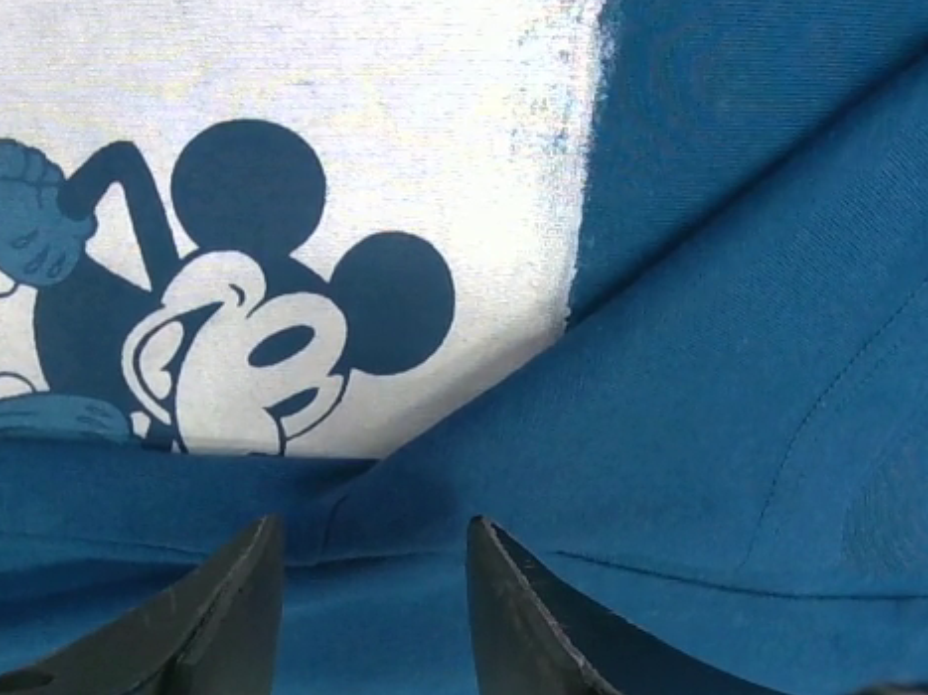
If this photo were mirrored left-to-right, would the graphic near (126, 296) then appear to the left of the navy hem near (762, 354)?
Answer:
no
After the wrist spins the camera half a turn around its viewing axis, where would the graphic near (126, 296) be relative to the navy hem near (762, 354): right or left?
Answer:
right
